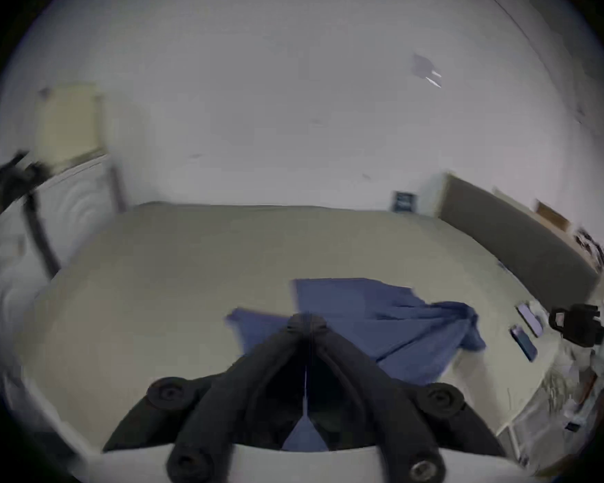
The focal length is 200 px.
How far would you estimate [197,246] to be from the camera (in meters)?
0.651

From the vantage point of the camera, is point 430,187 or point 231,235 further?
point 430,187

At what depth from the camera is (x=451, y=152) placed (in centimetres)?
96.0

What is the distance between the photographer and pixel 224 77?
2.325 feet

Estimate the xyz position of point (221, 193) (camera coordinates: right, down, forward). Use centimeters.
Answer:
(-45.8, -27.0, 102.1)

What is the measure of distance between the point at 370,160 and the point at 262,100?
66.9cm

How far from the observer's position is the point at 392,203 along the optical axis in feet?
3.689

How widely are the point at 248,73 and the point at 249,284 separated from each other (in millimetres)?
988

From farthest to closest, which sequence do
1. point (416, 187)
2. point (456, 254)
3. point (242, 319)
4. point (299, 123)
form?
point (416, 187) > point (299, 123) > point (456, 254) > point (242, 319)

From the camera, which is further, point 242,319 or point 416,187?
point 416,187

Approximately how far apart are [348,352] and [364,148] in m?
1.094

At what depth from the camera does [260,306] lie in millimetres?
456

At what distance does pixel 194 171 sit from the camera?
0.946 meters

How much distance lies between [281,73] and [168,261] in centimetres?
98.5

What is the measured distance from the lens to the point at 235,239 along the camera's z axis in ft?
2.350

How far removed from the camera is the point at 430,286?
0.546 m

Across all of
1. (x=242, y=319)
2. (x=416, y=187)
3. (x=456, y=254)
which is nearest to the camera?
(x=242, y=319)

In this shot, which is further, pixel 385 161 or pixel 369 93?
pixel 385 161

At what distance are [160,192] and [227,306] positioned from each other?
992 mm

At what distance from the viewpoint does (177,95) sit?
2.334ft

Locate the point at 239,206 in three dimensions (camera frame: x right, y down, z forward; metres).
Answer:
(-0.343, -0.189, 1.028)

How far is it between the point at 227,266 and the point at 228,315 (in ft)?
0.632

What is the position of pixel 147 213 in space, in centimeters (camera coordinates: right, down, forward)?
(-85.7, -14.6, 85.3)
